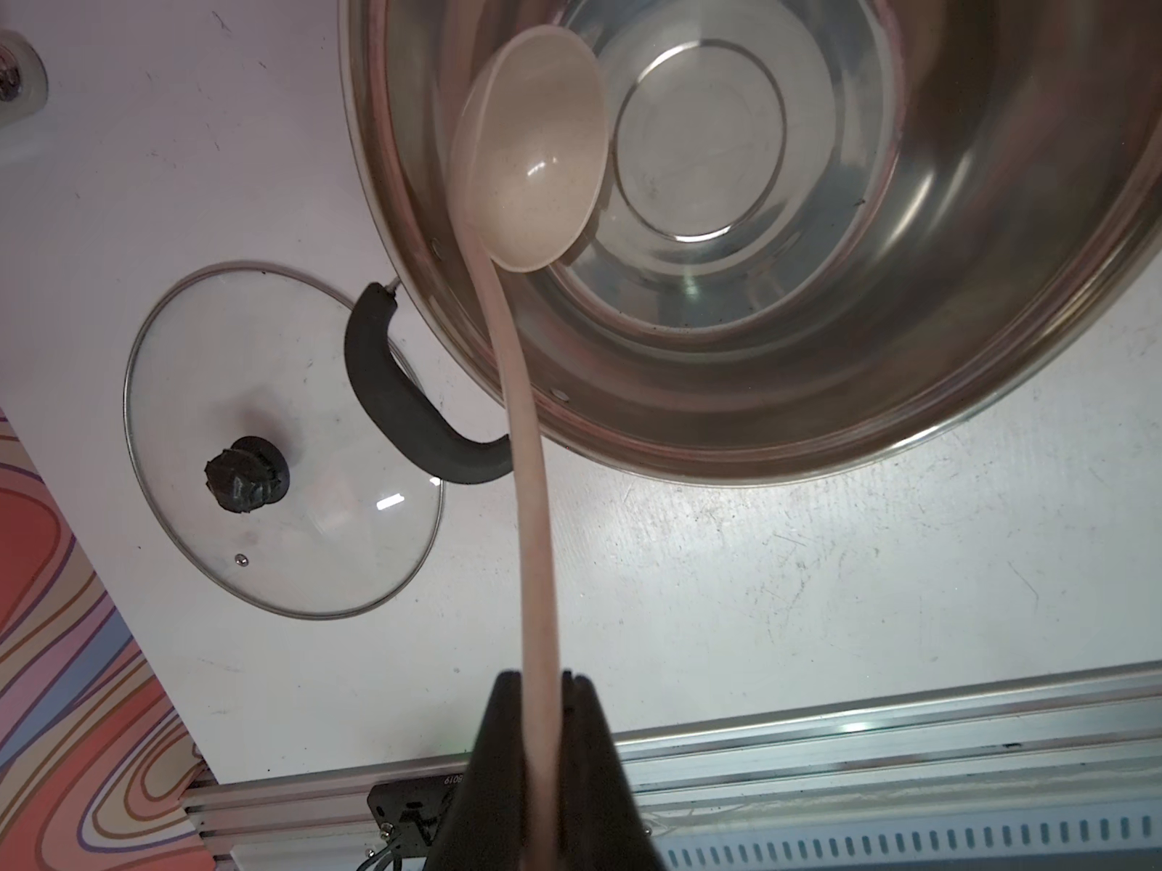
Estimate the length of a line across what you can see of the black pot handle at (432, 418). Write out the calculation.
Real size ≈ 7.9 cm
Edge pixels: (351, 310), (481, 483)
Size in the image = √((481 − 351)² + (483 − 310)²) = 216 px
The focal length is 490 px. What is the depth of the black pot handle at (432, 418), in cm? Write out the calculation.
Depth = focal length × real size ÷ size in the image = 490 × 7.9 ÷ 216 = 17.9 cm
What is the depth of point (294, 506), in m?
0.362
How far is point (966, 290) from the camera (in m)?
0.195
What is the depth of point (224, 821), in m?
0.478
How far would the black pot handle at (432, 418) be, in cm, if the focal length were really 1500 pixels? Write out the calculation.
Depth = focal length × real size ÷ size in the image = 1500 × 7.9 ÷ 216 = 54.9 cm
